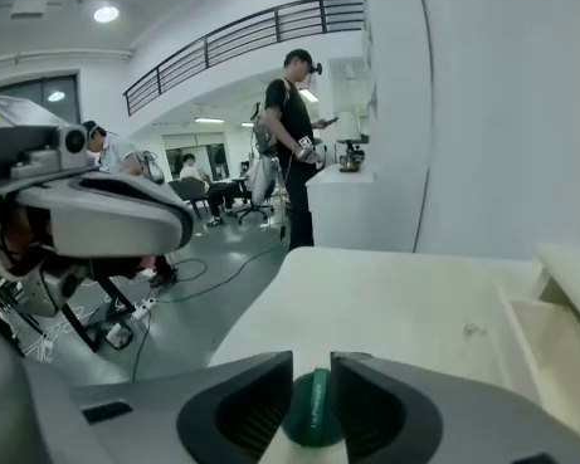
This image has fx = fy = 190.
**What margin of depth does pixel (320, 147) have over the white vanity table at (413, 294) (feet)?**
roughly 7.1 feet

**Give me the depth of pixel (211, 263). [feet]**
roughly 6.2 feet

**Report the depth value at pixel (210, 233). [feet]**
roughly 8.7 feet

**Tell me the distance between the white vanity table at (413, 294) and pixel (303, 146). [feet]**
roughly 3.7 feet

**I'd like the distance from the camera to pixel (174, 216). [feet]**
roughly 0.3 feet

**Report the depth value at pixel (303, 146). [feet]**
roughly 3.7 feet

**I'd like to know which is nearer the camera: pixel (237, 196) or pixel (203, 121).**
pixel (237, 196)

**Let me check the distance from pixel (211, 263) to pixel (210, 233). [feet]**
roughly 2.9 feet

